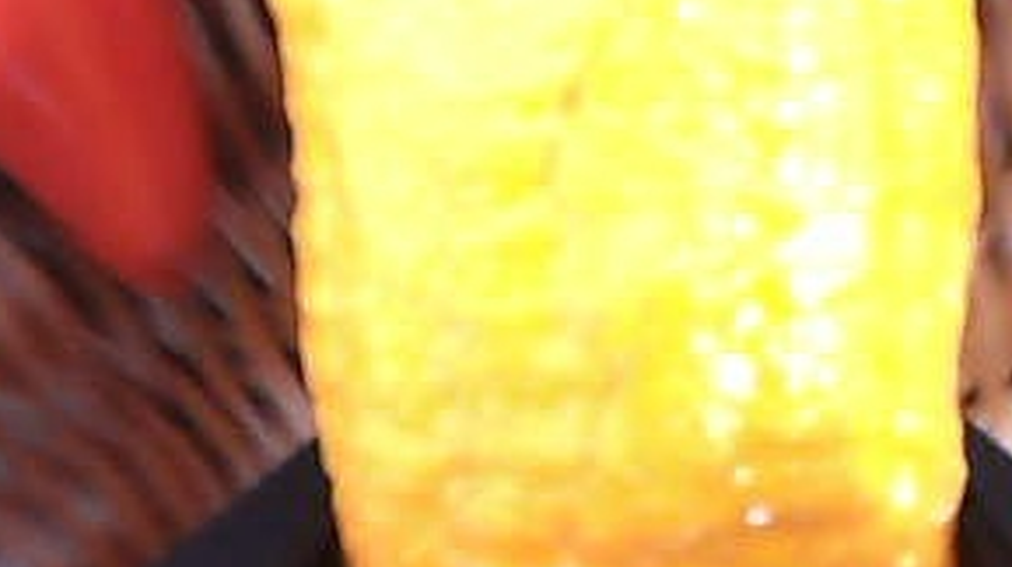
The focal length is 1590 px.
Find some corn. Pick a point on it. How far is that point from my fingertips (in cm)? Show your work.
Where the fingertips would meet: pixel (663, 457), depth ≈ 12.3 cm
Corn: pixel (618, 250), depth ≈ 9.0 cm
Forward = object depth − fingertip depth = 9.0 − 12.3 = -3.3 cm
Right of the fingertips ≈ -0.3 cm
Down from the fingertips ≈ -2.0 cm
Straight-line distance = √(forward² + right² + down²) = √((-3.3)² + (-0.3)² + (-2.0)²) = 3.9 cm
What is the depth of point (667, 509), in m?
0.092
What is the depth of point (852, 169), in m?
0.091
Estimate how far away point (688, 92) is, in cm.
8.9
